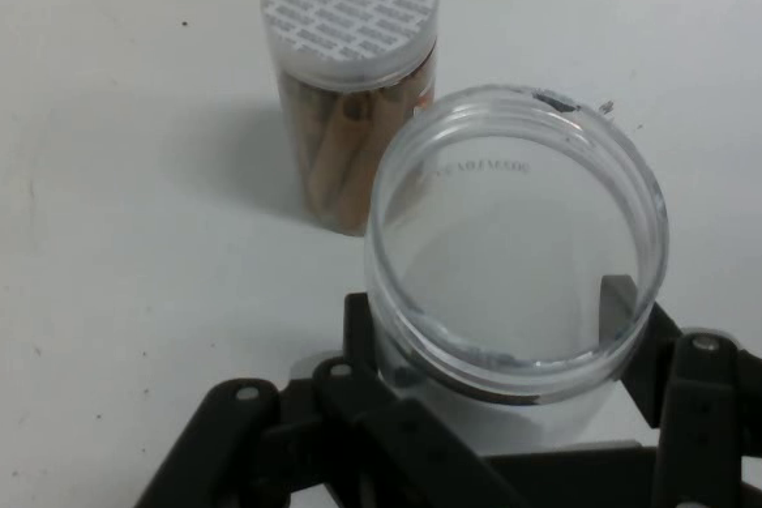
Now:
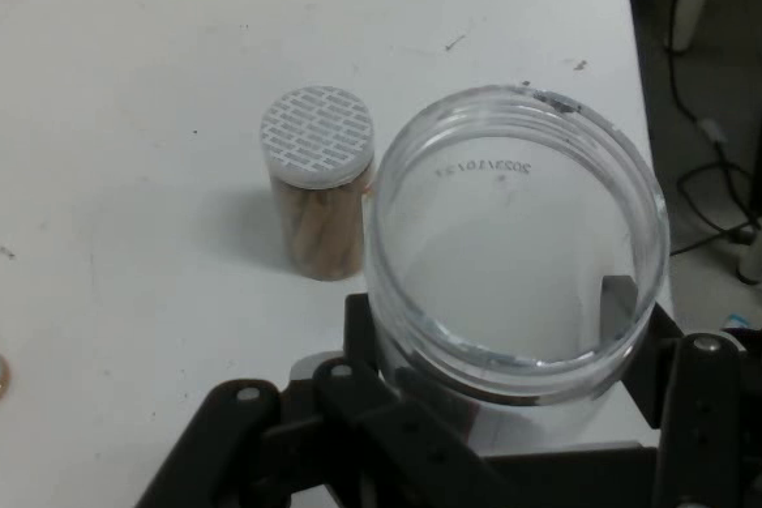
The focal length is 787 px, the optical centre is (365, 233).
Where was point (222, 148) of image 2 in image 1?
[220, 48]
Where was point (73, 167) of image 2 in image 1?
[19, 66]
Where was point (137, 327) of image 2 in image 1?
[86, 287]
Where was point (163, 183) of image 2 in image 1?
[138, 92]
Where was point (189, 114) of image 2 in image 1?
[179, 2]
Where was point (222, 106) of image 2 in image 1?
out of view
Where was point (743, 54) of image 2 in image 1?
out of view
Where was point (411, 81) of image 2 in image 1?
out of view
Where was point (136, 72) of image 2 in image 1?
out of view
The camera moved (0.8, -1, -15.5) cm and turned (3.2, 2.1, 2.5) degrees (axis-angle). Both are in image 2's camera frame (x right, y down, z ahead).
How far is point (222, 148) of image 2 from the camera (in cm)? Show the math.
Same point in image 1: (220, 48)
Lens distortion: small
With the camera's turn undone = (220, 48) rotated by (-3.2, -2.1, -2.5) degrees = (185, 100)
Shift in y = 100 − 148 = -48 px
Pixels from centre = 100 − 233 = -133 px
Depth = (focal length × move down − pixels from centre × move ahead) ÷ shift = (787 × (-1) − (-133) × (-15.5)) ÷ (-48) = (-787 − 2061.5) ÷ (-48) = -2848.5 ÷ (-48) = 59.3 cm
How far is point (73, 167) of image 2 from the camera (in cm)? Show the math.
Same point in image 1: (19, 66)
Lens distortion: small
With the camera's turn undone = (19, 66) rotated by (-3.2, -2.1, -2.5) degrees = (-19, 125)
Shift in x = -19 − 73 = -92 px
Pixels from centre = -19 − 365 = -384 px
Depth = (focal length × move right − pixels from centre × move ahead) ÷ shift = (787 × 0.8 − (-384) × (-15.5)) ÷ (-92) = (629.6 − 5952) ÷ (-92) = -5322.4 ÷ (-92) = 57.9 cm
